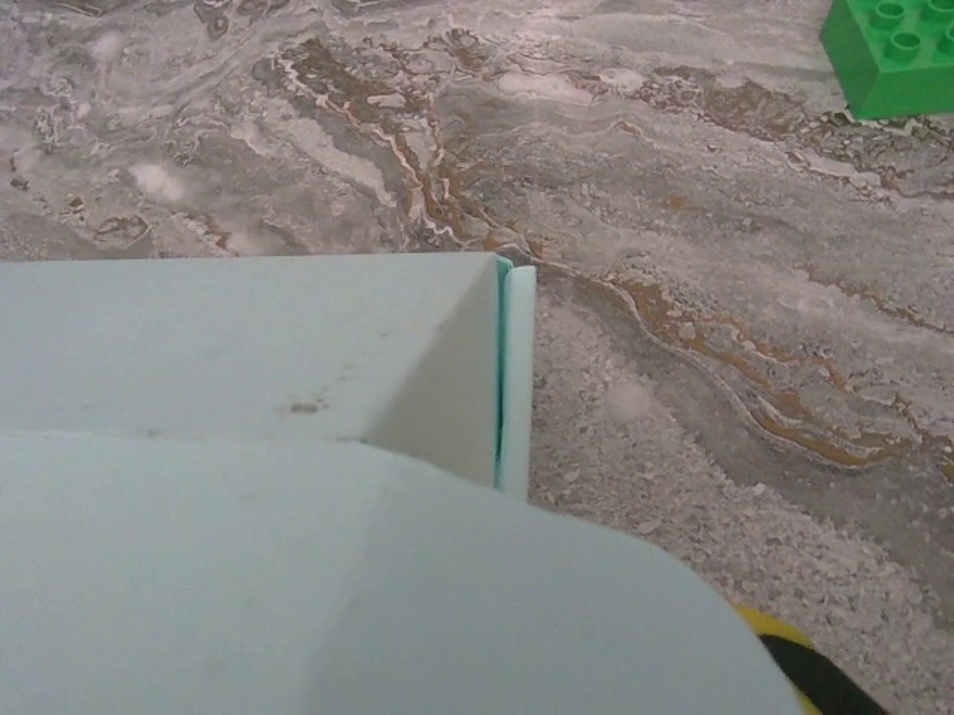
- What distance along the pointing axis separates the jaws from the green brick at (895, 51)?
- 137 millimetres in the pointing direction.
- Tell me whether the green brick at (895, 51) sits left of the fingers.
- No
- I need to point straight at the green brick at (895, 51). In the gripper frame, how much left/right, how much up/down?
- Move the gripper 131 millimetres right and 82 millimetres up.
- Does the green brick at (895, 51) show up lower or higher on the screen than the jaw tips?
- The green brick at (895, 51) is higher in the photo.
